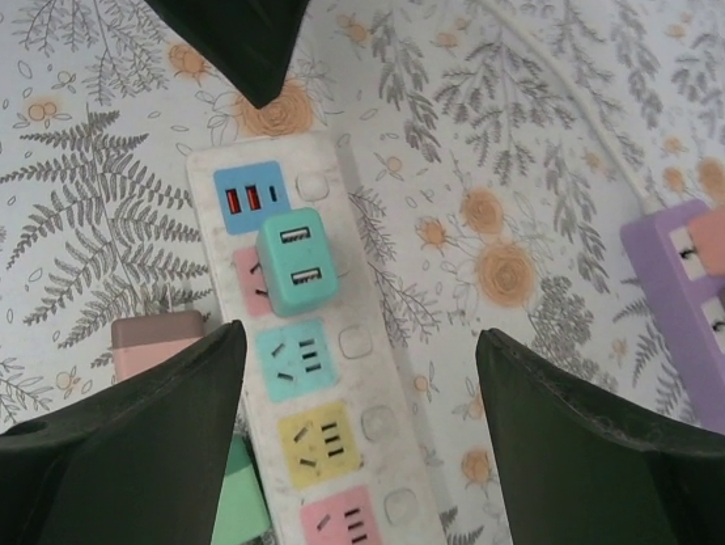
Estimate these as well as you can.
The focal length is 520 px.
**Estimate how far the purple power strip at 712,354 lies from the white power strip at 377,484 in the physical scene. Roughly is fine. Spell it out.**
Two hundred twenty-eight millimetres

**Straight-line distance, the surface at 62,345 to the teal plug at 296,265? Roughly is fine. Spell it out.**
One hundred thirty-three millimetres

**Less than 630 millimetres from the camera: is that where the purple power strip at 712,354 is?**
Yes

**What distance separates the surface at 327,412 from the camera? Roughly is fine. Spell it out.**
Two hundred fifty-one millimetres

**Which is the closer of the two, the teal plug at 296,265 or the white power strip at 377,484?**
The teal plug

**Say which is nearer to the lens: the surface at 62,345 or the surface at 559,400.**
The surface at 559,400

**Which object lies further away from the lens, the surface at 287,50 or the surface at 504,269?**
The surface at 504,269

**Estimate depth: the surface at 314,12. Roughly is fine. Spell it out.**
Three hundred twenty-three millimetres

